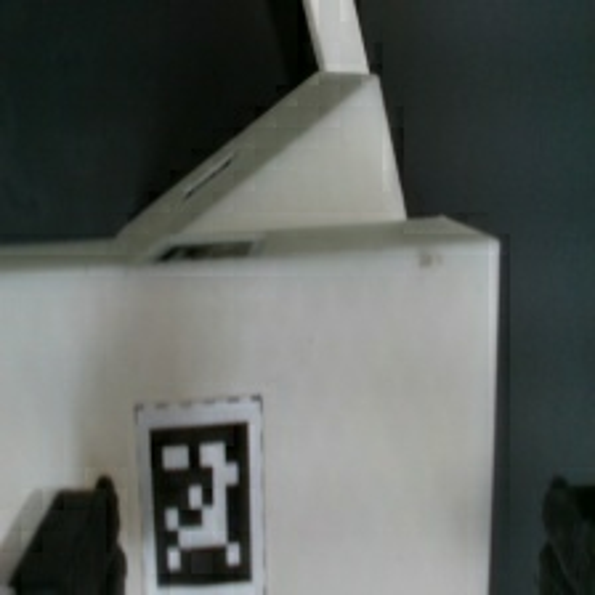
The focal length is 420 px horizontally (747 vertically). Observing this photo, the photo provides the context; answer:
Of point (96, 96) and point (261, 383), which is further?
point (96, 96)

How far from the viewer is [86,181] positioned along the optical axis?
0.783 ft

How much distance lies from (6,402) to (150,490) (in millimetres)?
29

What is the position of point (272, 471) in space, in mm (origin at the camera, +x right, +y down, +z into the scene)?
(-6, 21, 86)

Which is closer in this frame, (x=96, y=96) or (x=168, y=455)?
(x=168, y=455)

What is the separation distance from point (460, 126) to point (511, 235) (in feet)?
0.17

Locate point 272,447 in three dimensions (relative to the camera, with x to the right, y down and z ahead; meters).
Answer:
(-0.006, 0.018, 0.086)

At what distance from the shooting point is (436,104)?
0.817 ft

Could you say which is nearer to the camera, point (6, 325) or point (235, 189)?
point (6, 325)

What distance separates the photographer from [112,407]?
0.272 ft

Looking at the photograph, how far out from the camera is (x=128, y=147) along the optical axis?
238 mm

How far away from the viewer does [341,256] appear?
81 millimetres

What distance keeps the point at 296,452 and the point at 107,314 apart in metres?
0.04

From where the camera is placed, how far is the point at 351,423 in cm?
8.6

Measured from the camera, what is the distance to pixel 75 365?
81 millimetres

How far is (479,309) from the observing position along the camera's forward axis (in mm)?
84

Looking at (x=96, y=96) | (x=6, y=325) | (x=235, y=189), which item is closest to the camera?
(x=6, y=325)

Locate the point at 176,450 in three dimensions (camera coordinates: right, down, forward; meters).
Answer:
(-0.025, 0.018, 0.085)

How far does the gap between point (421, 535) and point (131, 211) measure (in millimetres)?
204

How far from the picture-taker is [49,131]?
233 millimetres

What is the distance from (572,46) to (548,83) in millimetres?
18

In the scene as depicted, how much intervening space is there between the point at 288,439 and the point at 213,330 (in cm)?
2.0

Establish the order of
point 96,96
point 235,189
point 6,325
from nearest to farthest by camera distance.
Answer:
point 6,325 < point 235,189 < point 96,96
